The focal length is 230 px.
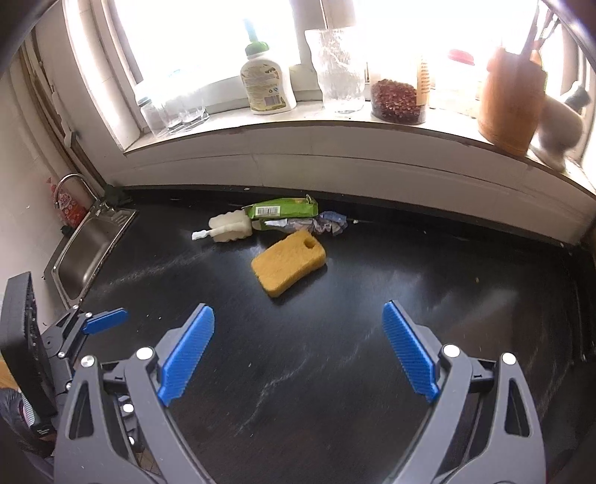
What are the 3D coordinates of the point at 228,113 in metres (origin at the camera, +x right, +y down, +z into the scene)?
(-0.139, -0.258, 0.379)

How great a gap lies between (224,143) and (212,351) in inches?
13.39

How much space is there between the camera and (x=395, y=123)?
0.239 metres

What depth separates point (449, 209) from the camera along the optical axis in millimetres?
302

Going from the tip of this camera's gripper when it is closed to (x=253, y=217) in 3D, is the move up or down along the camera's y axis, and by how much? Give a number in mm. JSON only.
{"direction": "up", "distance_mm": 81}

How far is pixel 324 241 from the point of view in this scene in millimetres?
368

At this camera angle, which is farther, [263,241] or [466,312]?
[263,241]

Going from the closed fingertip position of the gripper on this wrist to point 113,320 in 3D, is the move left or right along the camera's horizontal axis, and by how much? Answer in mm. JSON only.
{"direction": "left", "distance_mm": 201}

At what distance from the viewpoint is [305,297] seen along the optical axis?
1.032 feet

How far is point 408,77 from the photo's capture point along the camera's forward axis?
20.7 cm

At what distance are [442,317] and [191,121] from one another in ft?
1.808

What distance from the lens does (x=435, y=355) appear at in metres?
0.068

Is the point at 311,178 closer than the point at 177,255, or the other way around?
the point at 311,178

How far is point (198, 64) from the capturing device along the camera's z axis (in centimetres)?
31.9

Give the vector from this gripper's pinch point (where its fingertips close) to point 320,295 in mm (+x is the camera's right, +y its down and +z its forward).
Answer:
(28, 34, 183)

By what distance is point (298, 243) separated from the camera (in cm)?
33.6

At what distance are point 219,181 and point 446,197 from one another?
0.427m

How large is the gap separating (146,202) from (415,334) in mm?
728

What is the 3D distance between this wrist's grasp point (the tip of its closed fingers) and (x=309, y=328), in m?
0.174

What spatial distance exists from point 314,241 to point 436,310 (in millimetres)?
203

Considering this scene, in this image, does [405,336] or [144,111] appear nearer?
[405,336]

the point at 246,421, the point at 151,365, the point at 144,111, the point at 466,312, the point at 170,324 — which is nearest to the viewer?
the point at 151,365

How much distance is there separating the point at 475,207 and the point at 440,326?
0.191 m

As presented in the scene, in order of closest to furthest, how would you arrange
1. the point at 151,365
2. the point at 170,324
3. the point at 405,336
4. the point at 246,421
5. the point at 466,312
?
the point at 151,365
the point at 405,336
the point at 246,421
the point at 466,312
the point at 170,324

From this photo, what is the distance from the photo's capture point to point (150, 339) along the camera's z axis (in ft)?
1.000

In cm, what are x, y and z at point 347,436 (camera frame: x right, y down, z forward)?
(5.6, 22.4, 19.1)

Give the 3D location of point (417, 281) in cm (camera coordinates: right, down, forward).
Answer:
(17.0, 5.3, 29.4)
